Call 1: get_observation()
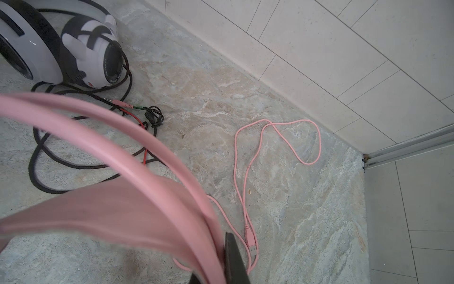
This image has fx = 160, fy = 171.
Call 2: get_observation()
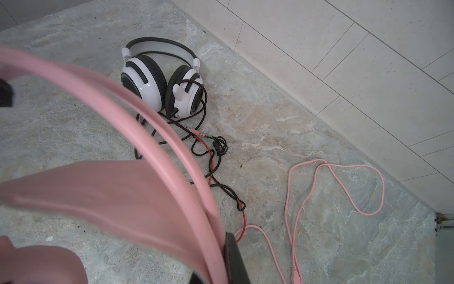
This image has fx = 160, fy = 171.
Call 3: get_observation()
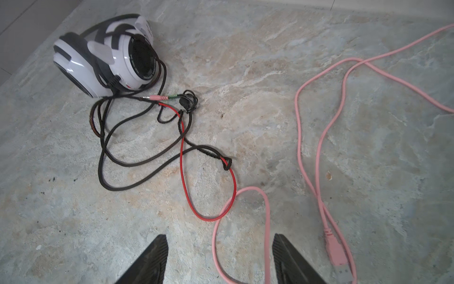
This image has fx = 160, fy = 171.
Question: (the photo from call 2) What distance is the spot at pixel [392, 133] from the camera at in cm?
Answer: 42.1 centimeters

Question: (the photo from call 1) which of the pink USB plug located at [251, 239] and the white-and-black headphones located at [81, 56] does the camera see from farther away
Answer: the pink USB plug

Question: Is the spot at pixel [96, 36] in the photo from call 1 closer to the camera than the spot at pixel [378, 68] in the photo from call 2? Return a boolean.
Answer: true

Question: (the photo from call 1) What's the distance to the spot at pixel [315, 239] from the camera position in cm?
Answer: 35.1 centimeters

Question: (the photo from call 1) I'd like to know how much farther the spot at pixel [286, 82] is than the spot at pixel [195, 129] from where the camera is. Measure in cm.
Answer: 13.6 centimeters

